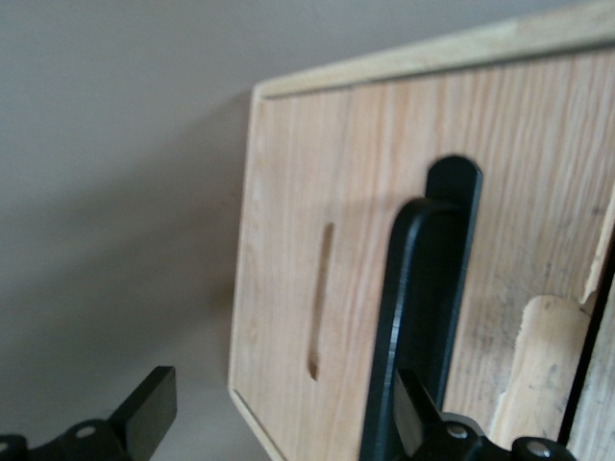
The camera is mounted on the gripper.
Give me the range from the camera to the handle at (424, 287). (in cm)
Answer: 17.1
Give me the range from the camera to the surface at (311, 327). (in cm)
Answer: 28.8
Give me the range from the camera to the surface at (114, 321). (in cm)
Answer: 34.7
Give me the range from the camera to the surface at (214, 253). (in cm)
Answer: 38.7
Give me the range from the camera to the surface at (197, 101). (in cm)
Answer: 34.0
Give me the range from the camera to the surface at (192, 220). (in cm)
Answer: 36.5
